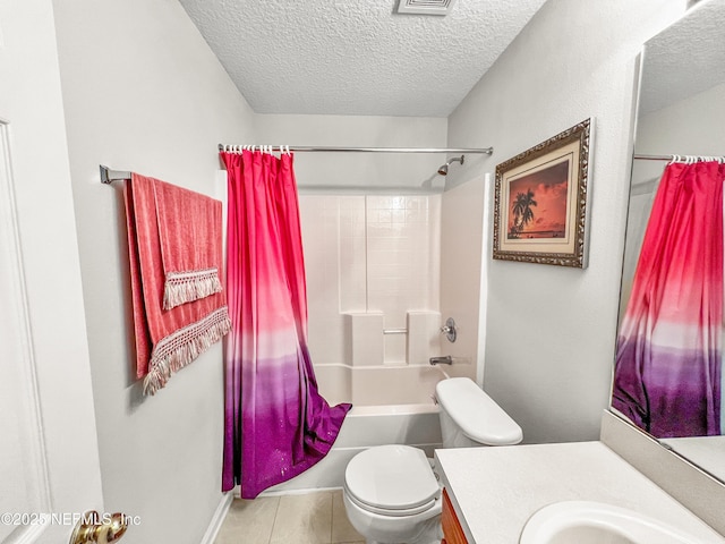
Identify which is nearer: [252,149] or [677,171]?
[677,171]

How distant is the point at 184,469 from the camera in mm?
1190

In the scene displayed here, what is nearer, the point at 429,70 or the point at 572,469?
the point at 572,469

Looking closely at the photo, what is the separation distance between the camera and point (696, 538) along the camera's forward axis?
0.61 m

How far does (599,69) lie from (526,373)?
116 centimetres

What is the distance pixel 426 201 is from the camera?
238 cm

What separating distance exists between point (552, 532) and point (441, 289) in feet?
5.99

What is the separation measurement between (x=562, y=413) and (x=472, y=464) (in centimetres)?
51

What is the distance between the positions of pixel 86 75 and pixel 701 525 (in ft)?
5.94

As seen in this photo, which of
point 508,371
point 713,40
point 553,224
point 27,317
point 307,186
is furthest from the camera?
point 307,186

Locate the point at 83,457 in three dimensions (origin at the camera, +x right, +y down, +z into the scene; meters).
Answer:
(-0.50, 0.33, 0.52)

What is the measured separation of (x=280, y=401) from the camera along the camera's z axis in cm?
159

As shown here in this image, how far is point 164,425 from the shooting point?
1064 millimetres

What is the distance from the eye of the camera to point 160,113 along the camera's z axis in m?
1.05

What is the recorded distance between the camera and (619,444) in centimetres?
87

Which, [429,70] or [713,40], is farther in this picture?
[429,70]

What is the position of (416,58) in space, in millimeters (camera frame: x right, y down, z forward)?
(278, -1102, 1509)

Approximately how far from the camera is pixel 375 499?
1.16 m

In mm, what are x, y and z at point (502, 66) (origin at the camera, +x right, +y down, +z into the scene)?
(706, -1038, 1476)

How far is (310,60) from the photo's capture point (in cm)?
153

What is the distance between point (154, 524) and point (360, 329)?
157 centimetres

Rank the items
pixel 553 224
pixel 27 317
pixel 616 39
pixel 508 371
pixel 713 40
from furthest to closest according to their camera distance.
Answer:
pixel 508 371, pixel 553 224, pixel 616 39, pixel 713 40, pixel 27 317

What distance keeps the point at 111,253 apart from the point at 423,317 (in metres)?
2.01
